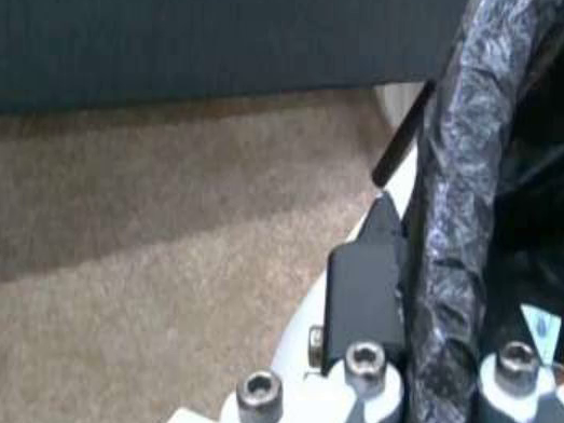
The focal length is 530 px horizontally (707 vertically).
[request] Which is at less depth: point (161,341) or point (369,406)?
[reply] point (369,406)
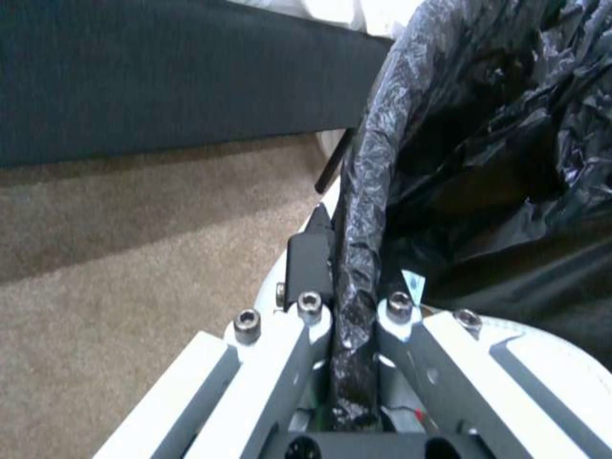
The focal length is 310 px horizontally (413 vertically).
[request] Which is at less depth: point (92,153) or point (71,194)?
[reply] point (92,153)
